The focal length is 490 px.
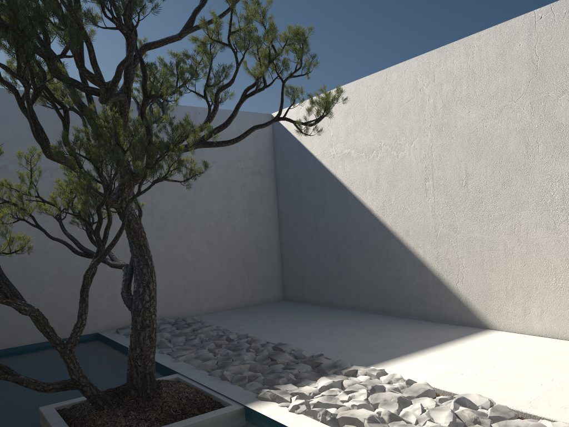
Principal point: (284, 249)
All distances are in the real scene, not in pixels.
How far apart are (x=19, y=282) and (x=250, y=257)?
293 centimetres

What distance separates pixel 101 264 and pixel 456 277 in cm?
398

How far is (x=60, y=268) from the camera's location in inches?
218

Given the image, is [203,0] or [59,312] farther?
[59,312]

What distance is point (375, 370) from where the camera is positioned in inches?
138

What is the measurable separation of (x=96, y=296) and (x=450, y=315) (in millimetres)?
3973

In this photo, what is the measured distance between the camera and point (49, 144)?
2.34 m

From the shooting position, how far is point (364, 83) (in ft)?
18.7

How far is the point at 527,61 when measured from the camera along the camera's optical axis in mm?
4169

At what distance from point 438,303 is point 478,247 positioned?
759mm

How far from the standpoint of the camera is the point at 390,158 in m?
5.47

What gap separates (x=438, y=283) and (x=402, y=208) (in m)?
0.91

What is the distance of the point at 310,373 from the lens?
11.9ft

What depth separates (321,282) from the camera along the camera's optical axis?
660 centimetres

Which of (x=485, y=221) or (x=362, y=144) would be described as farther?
(x=362, y=144)

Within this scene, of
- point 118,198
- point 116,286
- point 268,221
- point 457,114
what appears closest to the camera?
point 118,198

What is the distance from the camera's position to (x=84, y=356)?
4.86 m

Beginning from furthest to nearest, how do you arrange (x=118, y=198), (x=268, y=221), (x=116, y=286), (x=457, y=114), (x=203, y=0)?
(x=268, y=221)
(x=116, y=286)
(x=457, y=114)
(x=118, y=198)
(x=203, y=0)

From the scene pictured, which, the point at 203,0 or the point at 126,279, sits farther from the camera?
the point at 126,279

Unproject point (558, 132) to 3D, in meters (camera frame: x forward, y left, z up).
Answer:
(4.02, -2.24, 0.95)

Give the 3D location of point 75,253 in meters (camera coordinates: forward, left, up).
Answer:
(3.37, 1.43, -0.03)

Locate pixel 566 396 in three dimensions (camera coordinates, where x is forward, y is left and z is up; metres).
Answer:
(2.88, -1.65, -0.86)

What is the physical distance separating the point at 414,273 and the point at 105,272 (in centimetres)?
356
